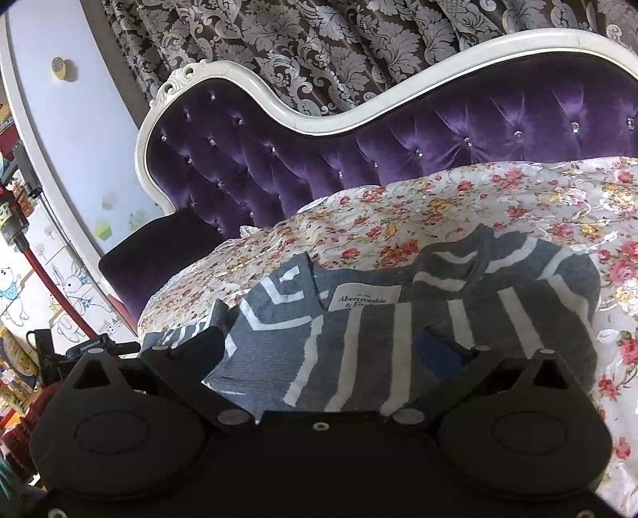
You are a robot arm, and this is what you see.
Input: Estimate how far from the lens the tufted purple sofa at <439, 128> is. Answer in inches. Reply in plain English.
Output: Along the camera's viewing axis, the tufted purple sofa at <439, 128> is 16.8 in out.
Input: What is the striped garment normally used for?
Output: It is worn on the upper body as clothing.
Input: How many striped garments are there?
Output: Just one
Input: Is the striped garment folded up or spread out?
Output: Spread out
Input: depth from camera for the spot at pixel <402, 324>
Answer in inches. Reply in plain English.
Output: The camera depth at the spot at pixel <402, 324> is 8.1 in.
